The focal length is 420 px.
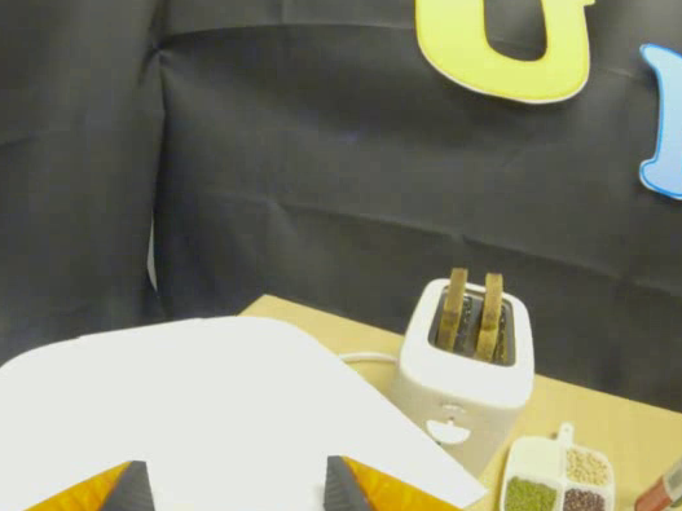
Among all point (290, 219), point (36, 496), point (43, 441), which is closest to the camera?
point (36, 496)

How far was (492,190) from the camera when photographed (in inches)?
22.90

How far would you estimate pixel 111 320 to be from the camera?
0.654 metres

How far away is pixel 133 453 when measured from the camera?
14.9 centimetres

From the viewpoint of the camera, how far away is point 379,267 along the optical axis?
2.197 feet

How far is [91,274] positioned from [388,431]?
60.7 cm

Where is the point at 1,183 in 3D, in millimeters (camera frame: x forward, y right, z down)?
(429, -464, -132)

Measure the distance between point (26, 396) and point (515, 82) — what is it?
26.49 inches

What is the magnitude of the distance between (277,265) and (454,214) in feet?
1.042

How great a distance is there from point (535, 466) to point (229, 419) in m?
0.334

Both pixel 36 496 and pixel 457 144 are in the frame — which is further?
pixel 457 144

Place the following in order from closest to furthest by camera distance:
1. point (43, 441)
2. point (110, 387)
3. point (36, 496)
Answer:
point (36, 496) → point (43, 441) → point (110, 387)

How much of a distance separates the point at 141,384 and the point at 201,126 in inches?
22.62

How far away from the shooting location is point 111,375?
0.202 metres

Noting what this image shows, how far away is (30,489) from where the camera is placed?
0.361ft

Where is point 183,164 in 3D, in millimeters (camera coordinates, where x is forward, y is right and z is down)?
(684, -274, -190)

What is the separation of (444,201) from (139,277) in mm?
548

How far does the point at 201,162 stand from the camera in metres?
0.675

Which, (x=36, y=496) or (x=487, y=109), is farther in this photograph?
(x=487, y=109)

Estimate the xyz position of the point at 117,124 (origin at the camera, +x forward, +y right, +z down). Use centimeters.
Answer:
(56.6, -34.6, -25.2)

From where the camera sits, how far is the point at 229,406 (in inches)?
7.60

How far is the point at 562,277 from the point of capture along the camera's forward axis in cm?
59.3

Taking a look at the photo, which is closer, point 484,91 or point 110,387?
point 110,387
